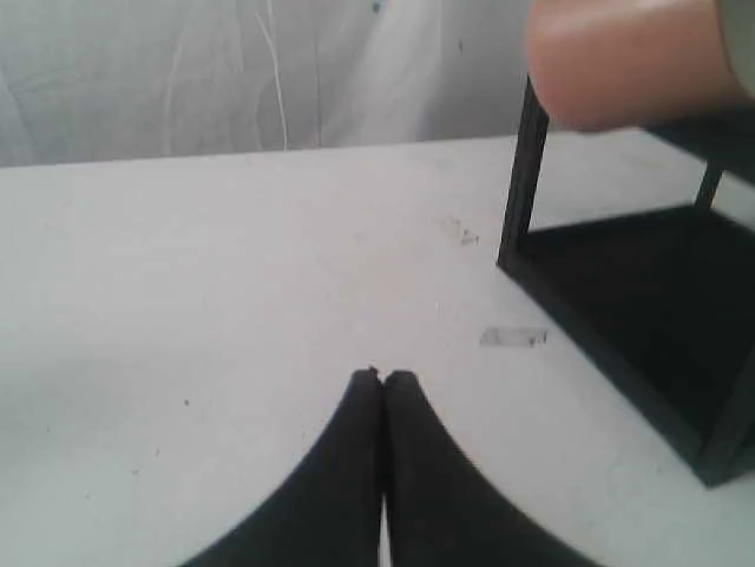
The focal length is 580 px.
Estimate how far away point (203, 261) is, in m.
0.50
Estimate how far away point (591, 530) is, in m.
0.28
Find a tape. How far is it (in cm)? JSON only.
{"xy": [516, 337], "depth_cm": 41.5}
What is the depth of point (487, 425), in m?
0.34
